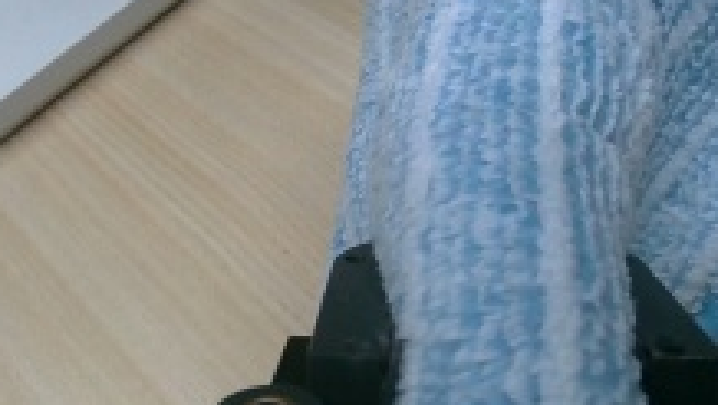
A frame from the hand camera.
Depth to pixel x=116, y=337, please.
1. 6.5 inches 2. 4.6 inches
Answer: 1.
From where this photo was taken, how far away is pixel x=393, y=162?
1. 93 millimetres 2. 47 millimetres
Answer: 1.
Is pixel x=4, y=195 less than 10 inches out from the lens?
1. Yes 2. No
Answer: 1.
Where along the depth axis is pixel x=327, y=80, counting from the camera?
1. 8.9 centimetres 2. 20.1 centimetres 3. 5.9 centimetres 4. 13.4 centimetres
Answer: 2.
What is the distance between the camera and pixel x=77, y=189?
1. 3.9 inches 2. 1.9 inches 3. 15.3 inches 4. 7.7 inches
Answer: 4.
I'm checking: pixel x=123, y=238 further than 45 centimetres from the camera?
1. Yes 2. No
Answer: 2.
